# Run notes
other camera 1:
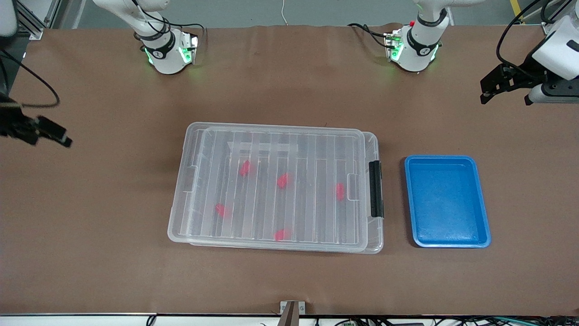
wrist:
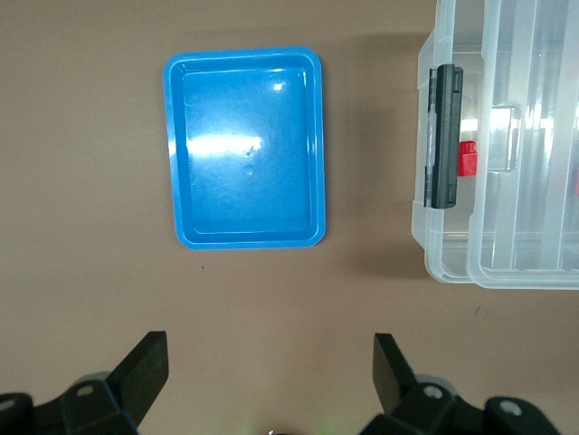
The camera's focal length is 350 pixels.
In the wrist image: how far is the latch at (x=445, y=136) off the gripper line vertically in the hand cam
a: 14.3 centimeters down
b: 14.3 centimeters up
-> b: 14.3 centimeters up
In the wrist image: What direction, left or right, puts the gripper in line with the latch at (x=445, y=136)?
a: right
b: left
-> a: right
